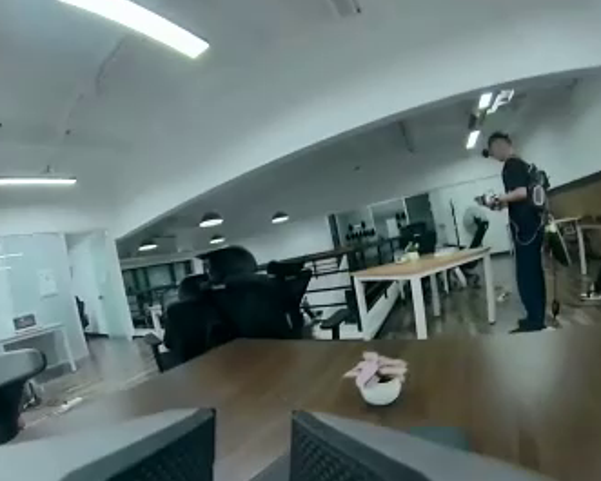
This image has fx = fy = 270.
From the lens, pixel x=13, y=240 is about 9.3 feet away.
From the lens, pixel x=55, y=122 is about 9.0 feet away.
From the lens, pixel x=180, y=236 is about 14.9 feet away.
From the lens, pixel x=440, y=62 is about 7.3 feet away.
From the lens, pixel x=29, y=242 is about 10.0 feet away.
